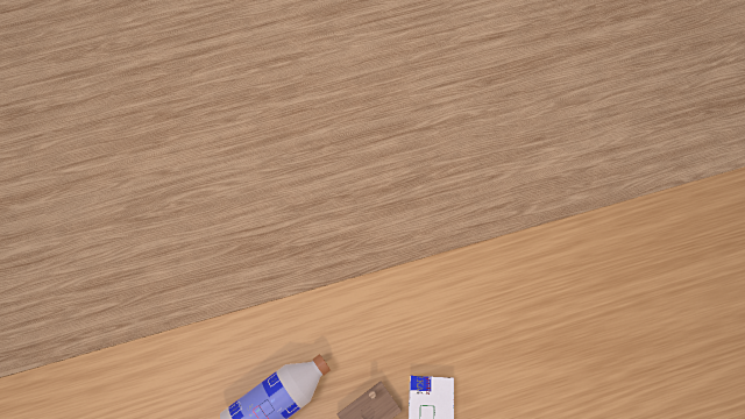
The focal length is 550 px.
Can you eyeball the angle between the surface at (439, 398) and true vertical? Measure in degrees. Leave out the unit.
90
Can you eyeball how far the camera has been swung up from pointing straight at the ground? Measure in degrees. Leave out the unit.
21
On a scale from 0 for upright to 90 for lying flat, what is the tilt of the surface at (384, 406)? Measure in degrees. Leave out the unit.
90
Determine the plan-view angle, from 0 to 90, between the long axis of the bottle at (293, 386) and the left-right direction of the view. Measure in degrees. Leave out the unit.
37
